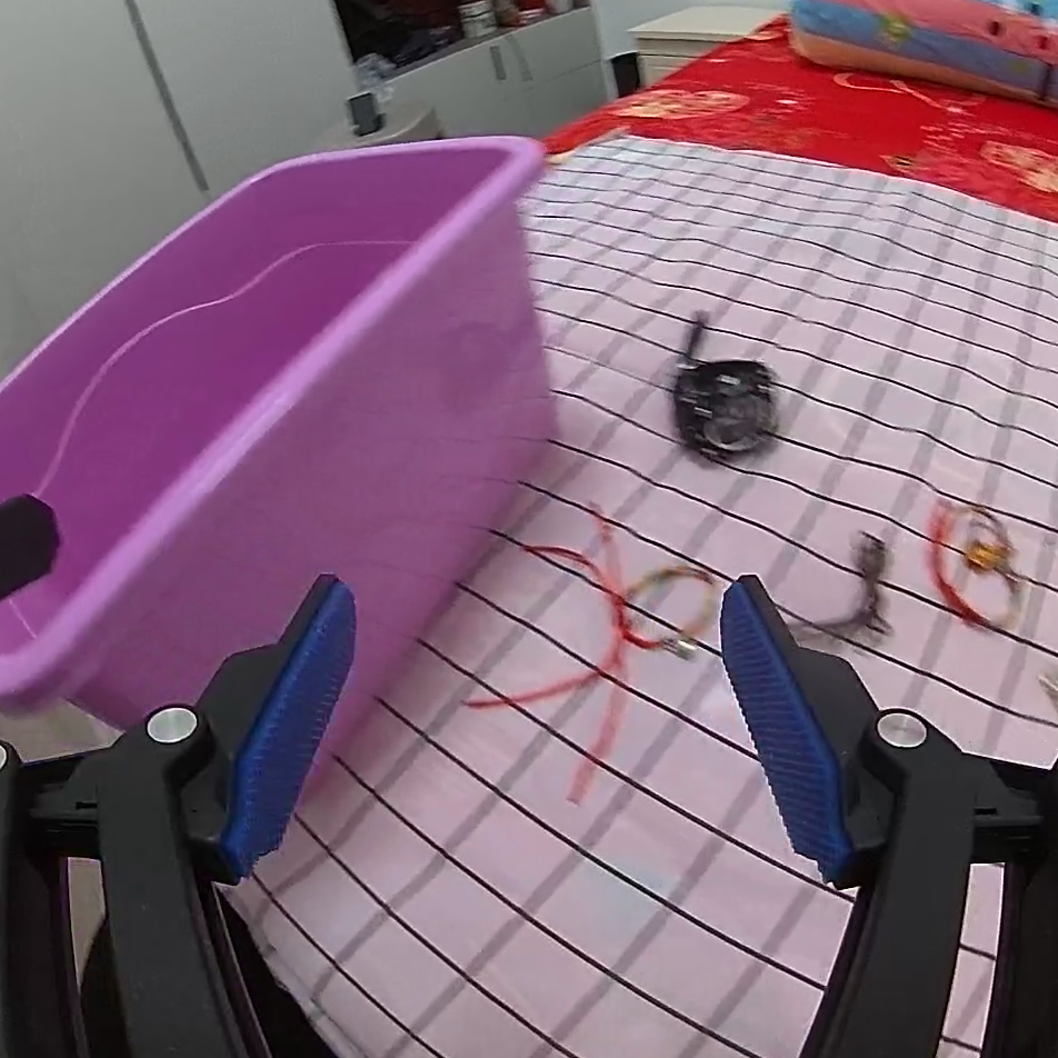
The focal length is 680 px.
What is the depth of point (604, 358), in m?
0.489
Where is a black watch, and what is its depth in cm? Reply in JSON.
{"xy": [724, 402], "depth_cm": 38.0}
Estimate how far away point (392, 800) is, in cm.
28.4
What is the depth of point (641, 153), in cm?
78.8
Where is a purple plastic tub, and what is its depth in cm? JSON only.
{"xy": [335, 386], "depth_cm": 23.0}
